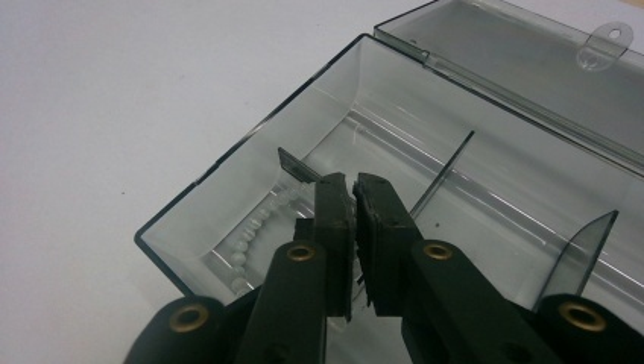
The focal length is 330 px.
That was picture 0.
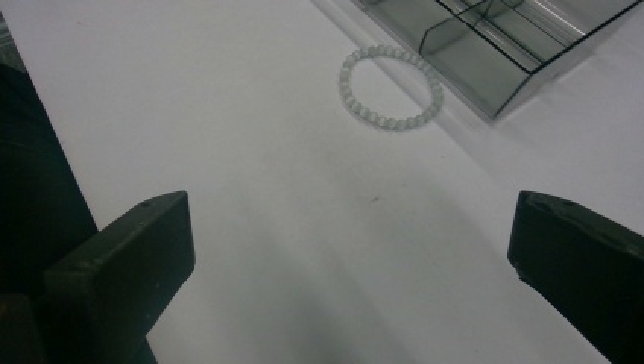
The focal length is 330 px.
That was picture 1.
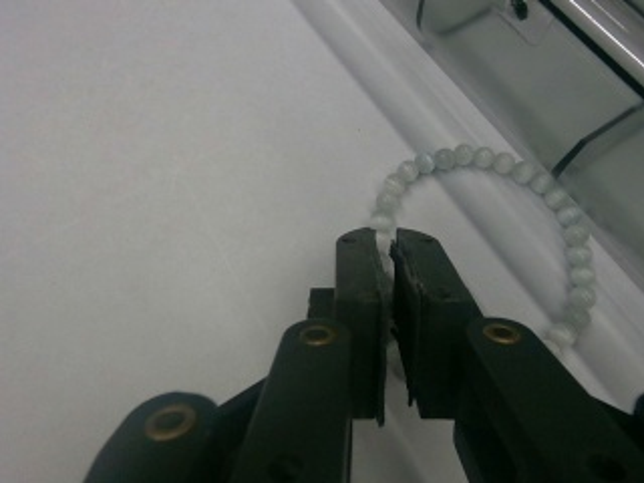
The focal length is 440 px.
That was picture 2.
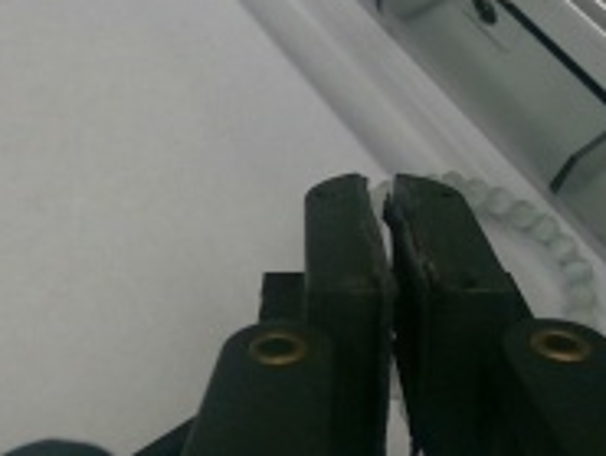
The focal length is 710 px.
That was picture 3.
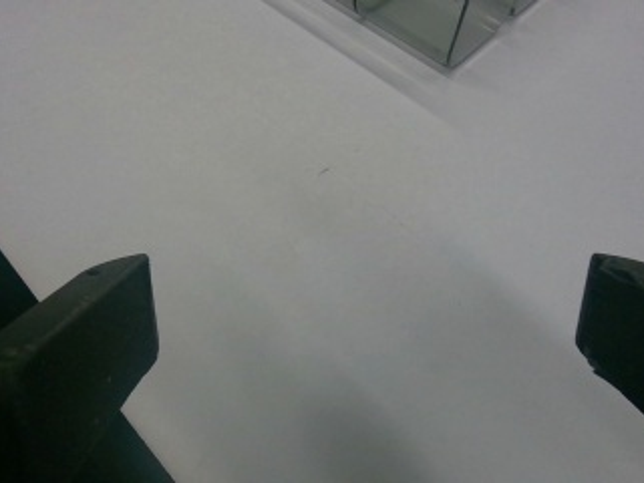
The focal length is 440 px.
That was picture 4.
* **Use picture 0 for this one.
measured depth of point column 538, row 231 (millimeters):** 144
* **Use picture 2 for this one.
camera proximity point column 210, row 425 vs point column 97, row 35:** point column 210, row 425
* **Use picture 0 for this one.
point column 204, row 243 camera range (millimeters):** 136
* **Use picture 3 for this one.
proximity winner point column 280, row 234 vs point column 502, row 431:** point column 502, row 431
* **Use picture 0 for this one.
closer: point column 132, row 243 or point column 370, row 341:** point column 370, row 341
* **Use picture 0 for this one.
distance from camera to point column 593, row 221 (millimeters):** 131
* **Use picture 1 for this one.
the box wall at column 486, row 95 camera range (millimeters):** 182
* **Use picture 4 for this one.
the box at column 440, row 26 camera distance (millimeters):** 207
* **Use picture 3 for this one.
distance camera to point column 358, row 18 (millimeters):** 179
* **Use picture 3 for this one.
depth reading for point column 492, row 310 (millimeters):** 76
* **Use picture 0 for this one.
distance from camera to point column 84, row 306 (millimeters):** 137
